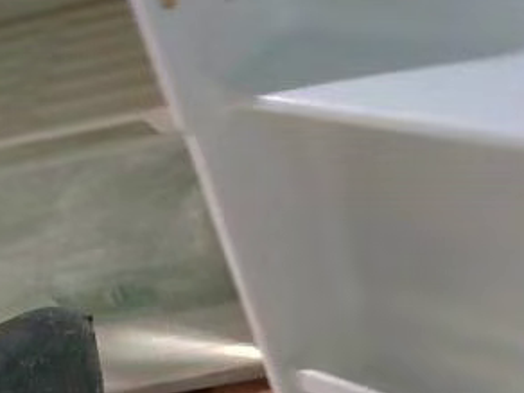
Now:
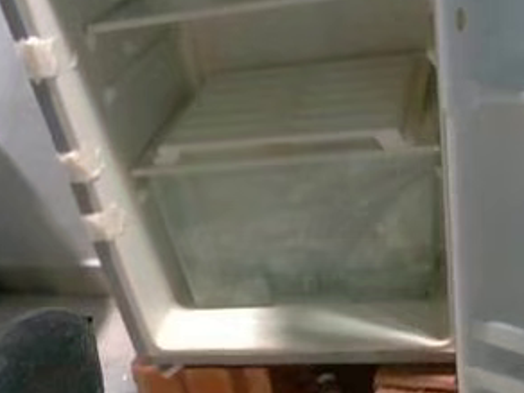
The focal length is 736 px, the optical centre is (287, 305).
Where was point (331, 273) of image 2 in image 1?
[135, 284]
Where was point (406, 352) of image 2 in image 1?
[243, 370]
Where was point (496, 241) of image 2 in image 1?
[312, 279]
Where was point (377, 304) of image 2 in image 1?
[200, 309]
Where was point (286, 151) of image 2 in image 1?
[35, 151]
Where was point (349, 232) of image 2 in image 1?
[144, 235]
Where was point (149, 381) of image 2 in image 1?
out of view
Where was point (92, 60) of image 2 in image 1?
out of view
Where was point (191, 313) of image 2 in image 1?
out of view
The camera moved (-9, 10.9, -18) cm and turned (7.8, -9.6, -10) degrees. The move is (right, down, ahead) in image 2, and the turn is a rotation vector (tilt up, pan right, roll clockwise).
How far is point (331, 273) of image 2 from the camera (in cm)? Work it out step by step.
Same point in image 1: (135, 284)
Lens distortion: small
Without the rotation = (135, 284) rotated by (-7.8, 9.6, 10) degrees = (257, 369)
Parallax in y = 369 - 273 = 96 px
Pixels from centre = 369 - 305 = 64 px
Depth = (focal length * move down - pixels from centre * move ahead) / parallax = (736 * 10.9 - 64 * (-18)) / 96 = (8022.4 - (-1152)) / 96 = 9174.4 / 96 = 95.6 cm
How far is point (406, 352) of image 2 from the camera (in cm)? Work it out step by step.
Same point in image 1: (243, 370)
Lens distortion: small
Without the rotation = (243, 370) rotated by (-7.8, 9.6, 10) degrees = (347, 475)
Parallax in y = 475 - 352 = 123 px
Pixels from centre = 475 - 305 = 170 px
Depth = (focal length * move down - pixels from centre * move ahead) / parallax = (736 * 10.9 - 170 * (-18)) / 123 = (8022.4 - (-3060)) / 123 = 11082.4 / 123 = 90.1 cm
